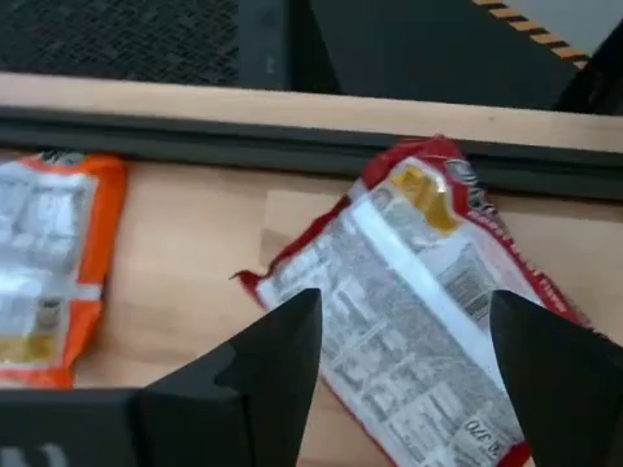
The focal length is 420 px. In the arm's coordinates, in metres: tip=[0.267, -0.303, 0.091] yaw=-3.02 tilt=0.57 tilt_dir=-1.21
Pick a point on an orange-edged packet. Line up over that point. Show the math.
Orange-edged packet: pixel (20, 265)
Spot straight below the gripper: (417, 311)
Gap right in the image ≈ -0.183 m
Gap up in the image ≈ 0.020 m
Image right, in the arm's axes = (cos(yaw), sin(yaw)) = (cos(-3.02), sin(-3.02)) = (-0.993, -0.121)
Image up, in the arm's axes = (-sin(yaw), cos(yaw)) = (0.121, -0.993)
Move = gap right * image right + gap up * image up = -0.183 * (-0.993, -0.121) + 0.020 * (0.121, -0.993) = (0.184, 0.002) m
New position = tip + move = (0.267, -0.303) + (0.184, 0.002) = (0.451, -0.301) m
Length of the move = sqrt(0.184^2 + 0.002^2) = 0.184 m
Lined up before the move (within 0.02 m)? 0.184 >= 0.02, so no
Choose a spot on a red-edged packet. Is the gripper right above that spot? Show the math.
Red-edged packet: pixel (401, 323)
Spot straight below the gripper: (417, 311)
Gap right in the image ≈ -0.007 m
Gap up in the image ≈ -0.004 m
Image right, in the arm's axes = (cos(yaw), sin(yaw)) = (cos(-3.02), sin(-3.02)) = (-0.993, -0.121)
Image up, in the arm's axes = (-sin(yaw), cos(yaw)) = (0.121, -0.993)
Move = gap right * image right + gap up * image up = -0.007 * (-0.993, -0.121) + (-0.004) * (0.121, -0.993) = (0.006, 0.005) m
New position = tip + move = (0.267, -0.303) + (0.006, 0.005) = (0.273, -0.298) m
Length of the move = sqrt(0.006^2 + 0.005^2) = 0.008 m
Lined up (within 0.02 m)? 0.008 < 0.02, so yes
